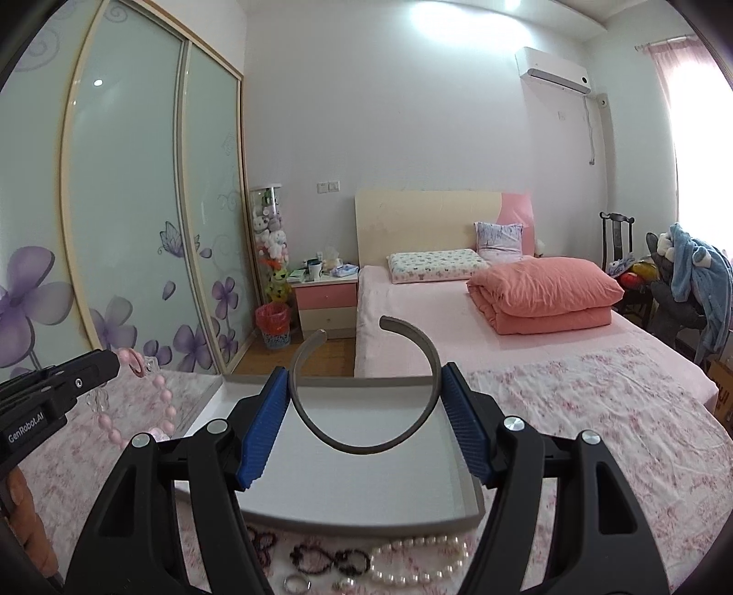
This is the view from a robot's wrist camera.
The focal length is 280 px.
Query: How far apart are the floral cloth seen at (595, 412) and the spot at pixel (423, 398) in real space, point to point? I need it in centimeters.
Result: Estimated: 24.5cm.
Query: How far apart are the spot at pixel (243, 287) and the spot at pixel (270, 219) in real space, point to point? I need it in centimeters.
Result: Estimated: 54.6cm.
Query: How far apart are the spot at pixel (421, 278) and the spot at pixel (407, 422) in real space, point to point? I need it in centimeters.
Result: Estimated: 148.7cm.
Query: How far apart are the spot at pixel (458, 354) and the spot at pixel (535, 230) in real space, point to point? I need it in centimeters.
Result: Estimated: 180.7cm.
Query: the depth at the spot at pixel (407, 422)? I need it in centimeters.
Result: Depth: 31.1cm.
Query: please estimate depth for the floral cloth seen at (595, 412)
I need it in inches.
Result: Close to 10.1in.
